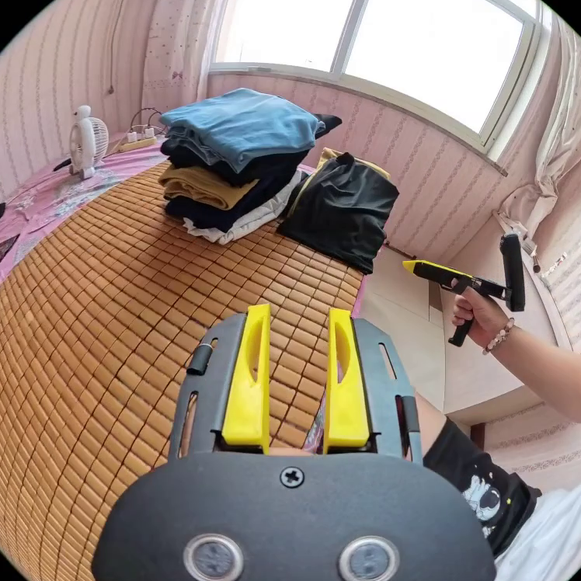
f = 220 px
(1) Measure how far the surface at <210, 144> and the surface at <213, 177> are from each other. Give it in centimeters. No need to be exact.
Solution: 8
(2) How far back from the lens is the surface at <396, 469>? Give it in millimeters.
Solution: 41
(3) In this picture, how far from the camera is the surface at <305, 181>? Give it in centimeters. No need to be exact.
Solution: 46
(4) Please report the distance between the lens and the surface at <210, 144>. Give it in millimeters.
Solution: 277
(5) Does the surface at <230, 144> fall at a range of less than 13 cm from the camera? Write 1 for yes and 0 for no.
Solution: 0
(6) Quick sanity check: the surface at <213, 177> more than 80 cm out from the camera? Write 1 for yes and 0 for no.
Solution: 0
